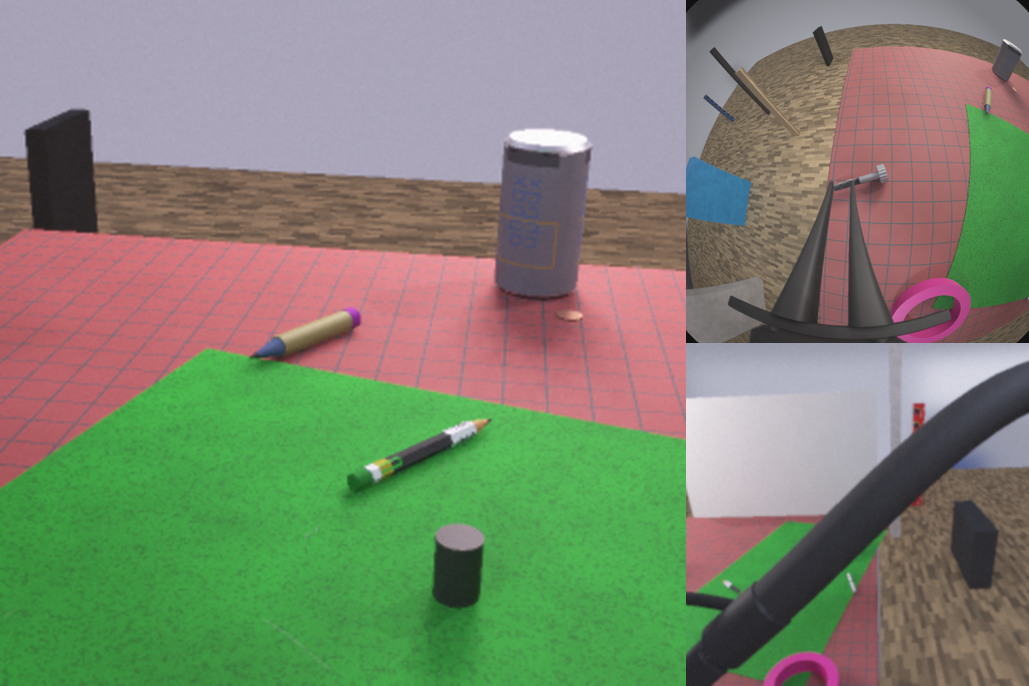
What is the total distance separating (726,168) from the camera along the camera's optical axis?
1554 mm

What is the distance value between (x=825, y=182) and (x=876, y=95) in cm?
100.1

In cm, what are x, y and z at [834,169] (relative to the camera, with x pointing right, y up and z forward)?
(-3.4, 0.4, 20.8)

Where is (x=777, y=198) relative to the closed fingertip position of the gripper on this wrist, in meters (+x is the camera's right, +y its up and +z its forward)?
(-0.747, -0.241, 1.097)

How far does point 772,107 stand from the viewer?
96.7 centimetres

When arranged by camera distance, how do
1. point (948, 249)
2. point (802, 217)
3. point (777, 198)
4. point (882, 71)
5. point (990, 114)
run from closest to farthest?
point (948, 249)
point (990, 114)
point (882, 71)
point (802, 217)
point (777, 198)

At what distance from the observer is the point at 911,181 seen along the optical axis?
0.596 feet

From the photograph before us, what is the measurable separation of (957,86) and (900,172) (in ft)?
0.802

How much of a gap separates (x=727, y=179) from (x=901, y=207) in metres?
1.570

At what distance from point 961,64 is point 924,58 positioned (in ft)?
0.362

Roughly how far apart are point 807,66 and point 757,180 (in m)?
2.031

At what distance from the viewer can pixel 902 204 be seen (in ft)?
0.573

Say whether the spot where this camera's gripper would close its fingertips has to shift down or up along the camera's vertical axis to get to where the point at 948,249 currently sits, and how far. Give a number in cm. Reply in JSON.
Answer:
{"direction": "down", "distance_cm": 9.0}

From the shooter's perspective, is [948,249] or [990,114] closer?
[948,249]

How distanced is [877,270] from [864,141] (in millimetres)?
181

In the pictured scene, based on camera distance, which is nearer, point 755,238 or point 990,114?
point 990,114

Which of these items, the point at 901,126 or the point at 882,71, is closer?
the point at 901,126

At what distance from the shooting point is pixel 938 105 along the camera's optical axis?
0.212 m

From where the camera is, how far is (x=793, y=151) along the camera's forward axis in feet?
4.406

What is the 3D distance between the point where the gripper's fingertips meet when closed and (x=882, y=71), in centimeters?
28.4

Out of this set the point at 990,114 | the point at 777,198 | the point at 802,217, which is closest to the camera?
the point at 990,114

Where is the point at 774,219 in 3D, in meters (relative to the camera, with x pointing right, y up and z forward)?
(-0.777, -0.447, 1.147)

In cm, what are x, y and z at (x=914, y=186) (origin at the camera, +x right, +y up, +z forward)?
(7.4, -2.0, 17.8)

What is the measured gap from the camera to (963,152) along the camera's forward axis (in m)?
0.179

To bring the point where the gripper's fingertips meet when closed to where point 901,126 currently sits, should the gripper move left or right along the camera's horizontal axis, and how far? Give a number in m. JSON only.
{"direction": "right", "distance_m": 0.081}

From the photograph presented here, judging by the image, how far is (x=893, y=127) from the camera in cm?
21.3

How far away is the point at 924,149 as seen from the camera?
192 mm
